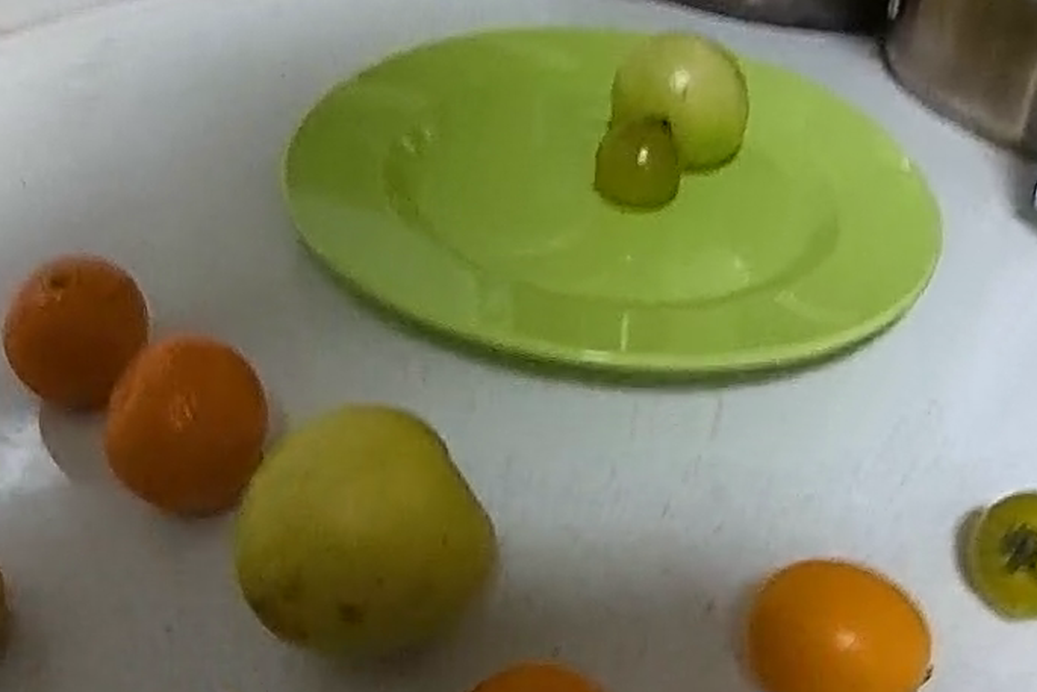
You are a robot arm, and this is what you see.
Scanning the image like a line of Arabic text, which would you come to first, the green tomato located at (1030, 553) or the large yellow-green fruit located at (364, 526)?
the green tomato
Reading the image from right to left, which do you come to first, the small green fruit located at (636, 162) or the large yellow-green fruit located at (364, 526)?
the small green fruit
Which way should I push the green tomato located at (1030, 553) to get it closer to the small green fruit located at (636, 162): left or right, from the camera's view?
left
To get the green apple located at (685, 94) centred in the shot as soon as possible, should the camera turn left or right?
right
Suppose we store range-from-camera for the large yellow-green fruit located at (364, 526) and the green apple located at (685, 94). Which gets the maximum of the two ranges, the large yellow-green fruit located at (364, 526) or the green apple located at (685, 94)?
the green apple
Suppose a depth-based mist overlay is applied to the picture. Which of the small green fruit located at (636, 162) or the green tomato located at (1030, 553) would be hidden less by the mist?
the green tomato
